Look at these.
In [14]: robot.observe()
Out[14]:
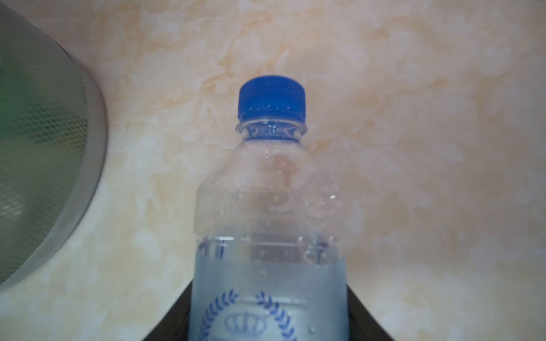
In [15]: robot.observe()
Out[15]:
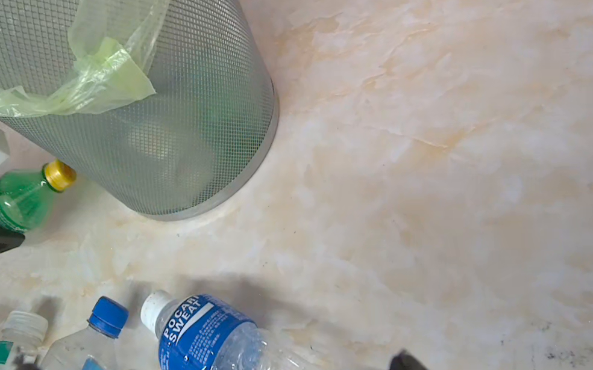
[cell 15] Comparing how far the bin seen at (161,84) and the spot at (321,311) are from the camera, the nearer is the bin seen at (161,84).
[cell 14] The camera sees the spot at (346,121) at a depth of 5.8 inches.
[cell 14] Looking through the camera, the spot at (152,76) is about 6.7 inches away.
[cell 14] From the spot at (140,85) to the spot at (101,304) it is 6.4 inches.
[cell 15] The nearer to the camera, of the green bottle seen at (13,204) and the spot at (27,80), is the spot at (27,80).
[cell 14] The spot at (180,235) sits 5.6 inches from the camera.
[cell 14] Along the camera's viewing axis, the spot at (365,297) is 4.9 inches out.
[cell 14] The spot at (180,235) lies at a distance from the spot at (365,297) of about 5.3 inches.
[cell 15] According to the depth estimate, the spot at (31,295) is 16.6 inches from the camera.
